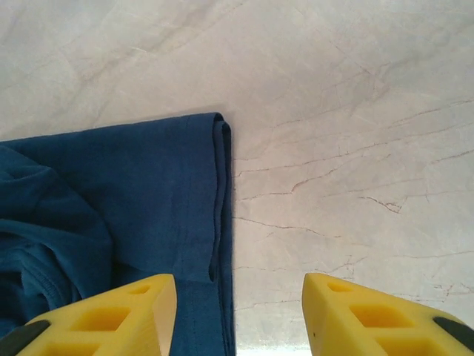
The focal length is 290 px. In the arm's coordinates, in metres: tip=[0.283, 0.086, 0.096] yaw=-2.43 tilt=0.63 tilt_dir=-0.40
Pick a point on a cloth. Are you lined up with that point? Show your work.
Cloth: at (111, 193)
Going straight down, the gripper lands at: (282, 250)
Error right in the image ≈ -0.121 m
Error up in the image ≈ 0.037 m
Image right, in the arm's axes = (cos(yaw), sin(yaw)) = (cos(-2.43), sin(-2.43)) = (-0.757, -0.653)
Image up, in the arm's axes = (-sin(yaw), cos(yaw)) = (0.653, -0.757)
Move = error right × image right + error up × image up = -0.121 × (-0.757, -0.653) + 0.037 × (0.653, -0.757) = (0.116, 0.051) m
Target = tip + move = (0.283, 0.086) + (0.116, 0.051) = (0.399, 0.137) m
Distance to move = √(0.116² + 0.051²) = 0.127 m
Lined up (within 0.02 m)? 0.127 ≥ 0.02, so no
